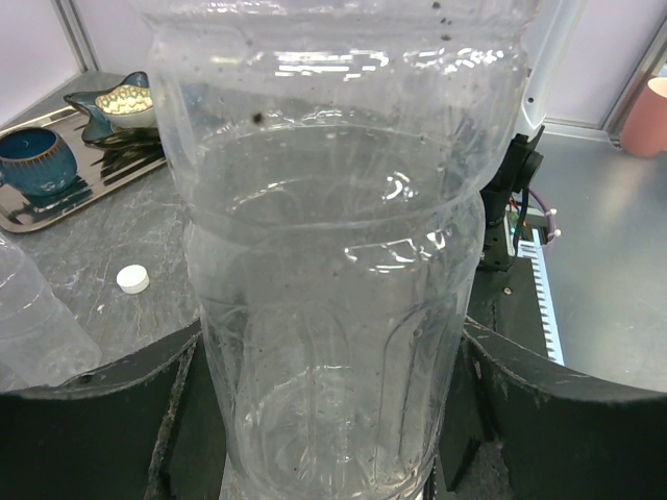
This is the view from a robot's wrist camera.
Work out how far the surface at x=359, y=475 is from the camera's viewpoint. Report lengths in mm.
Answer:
76mm.
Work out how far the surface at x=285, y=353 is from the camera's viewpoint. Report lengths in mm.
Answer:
73mm.
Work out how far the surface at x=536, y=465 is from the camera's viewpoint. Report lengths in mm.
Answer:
65mm.
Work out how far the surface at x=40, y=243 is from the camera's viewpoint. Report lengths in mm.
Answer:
487mm.
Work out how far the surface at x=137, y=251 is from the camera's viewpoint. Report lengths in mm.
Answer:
487mm.
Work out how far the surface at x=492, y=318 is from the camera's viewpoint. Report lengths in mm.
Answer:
445mm.
